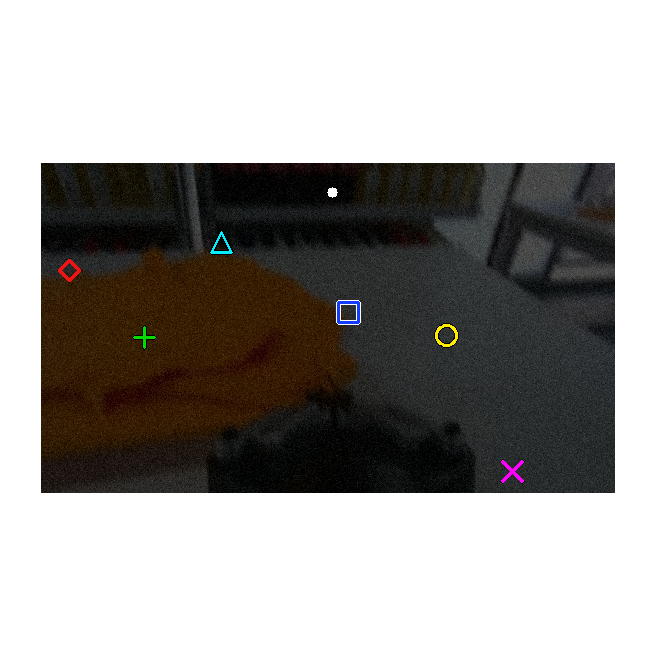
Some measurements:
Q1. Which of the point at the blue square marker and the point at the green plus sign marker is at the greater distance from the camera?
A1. the point at the blue square marker

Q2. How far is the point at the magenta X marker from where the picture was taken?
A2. 234 mm

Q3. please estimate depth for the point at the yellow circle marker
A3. 369 mm

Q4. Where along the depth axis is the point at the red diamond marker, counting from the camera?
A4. 427 mm

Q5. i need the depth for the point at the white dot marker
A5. 1040 mm

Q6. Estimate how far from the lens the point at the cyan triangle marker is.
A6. 1189 mm

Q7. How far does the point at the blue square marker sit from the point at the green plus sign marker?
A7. 212 mm

